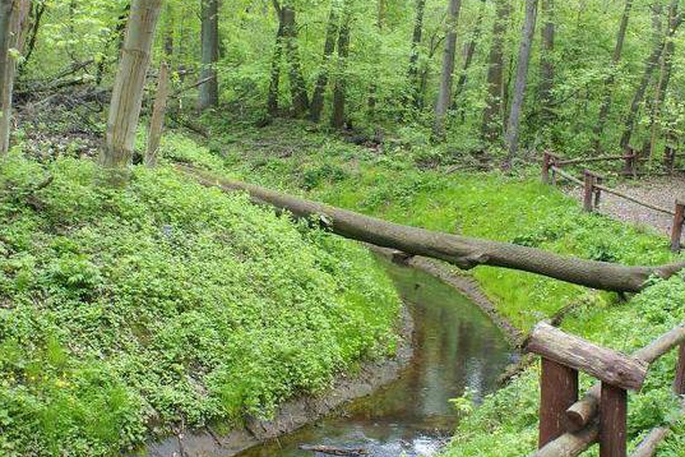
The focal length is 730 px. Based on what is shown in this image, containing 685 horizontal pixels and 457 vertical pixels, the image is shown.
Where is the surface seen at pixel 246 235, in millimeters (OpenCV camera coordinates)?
(-1640, 107, 12542)

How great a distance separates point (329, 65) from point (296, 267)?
1254cm

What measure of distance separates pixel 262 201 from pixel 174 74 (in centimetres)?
338

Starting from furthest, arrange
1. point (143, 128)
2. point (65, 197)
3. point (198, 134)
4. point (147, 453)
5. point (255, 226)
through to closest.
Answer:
point (198, 134)
point (143, 128)
point (255, 226)
point (65, 197)
point (147, 453)

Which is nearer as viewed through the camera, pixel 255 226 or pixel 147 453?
pixel 147 453

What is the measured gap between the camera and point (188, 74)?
2882 cm

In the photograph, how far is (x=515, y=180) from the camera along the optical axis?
21.1m

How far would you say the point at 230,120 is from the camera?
88.0 feet

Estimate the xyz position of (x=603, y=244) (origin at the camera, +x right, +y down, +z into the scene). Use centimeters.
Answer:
(563, 33, 1572)

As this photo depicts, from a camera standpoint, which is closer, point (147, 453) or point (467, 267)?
point (147, 453)

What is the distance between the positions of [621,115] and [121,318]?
25.8 m

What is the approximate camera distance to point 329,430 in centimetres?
996

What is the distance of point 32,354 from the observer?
26.3 feet

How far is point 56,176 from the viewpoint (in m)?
10.7

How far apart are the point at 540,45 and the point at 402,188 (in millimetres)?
10324

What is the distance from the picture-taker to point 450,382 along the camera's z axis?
12.0 m

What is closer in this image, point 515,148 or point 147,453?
point 147,453

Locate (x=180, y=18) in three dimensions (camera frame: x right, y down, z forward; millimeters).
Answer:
(-6220, -8078, 27658)

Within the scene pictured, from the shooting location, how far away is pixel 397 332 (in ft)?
45.3

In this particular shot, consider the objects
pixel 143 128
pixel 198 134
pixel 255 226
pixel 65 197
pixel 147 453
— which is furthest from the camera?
pixel 198 134

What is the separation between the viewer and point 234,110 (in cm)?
2796

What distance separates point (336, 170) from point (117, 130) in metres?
12.0

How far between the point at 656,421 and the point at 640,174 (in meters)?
20.0
